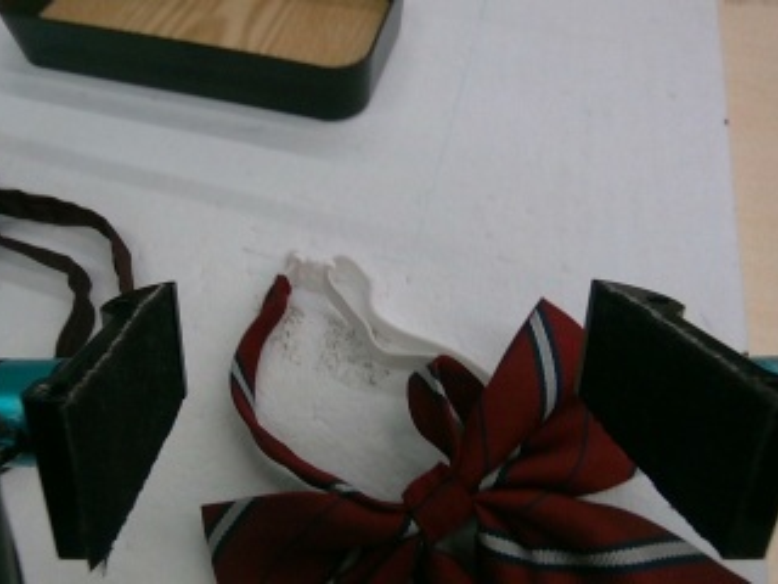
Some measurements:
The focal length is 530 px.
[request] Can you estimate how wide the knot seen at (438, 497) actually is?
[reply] 0.016 m
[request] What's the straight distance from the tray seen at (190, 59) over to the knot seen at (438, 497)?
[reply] 0.216 m
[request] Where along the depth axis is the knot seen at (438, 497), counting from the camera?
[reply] 0.142 m
